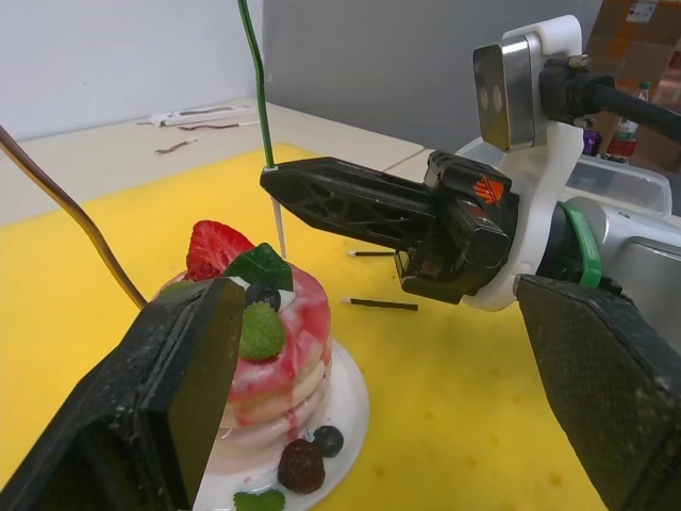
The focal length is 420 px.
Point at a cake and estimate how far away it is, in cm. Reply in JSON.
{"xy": [278, 391], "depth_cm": 15.4}
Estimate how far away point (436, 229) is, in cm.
17.0
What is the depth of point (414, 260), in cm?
17.8
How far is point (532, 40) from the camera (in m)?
0.142
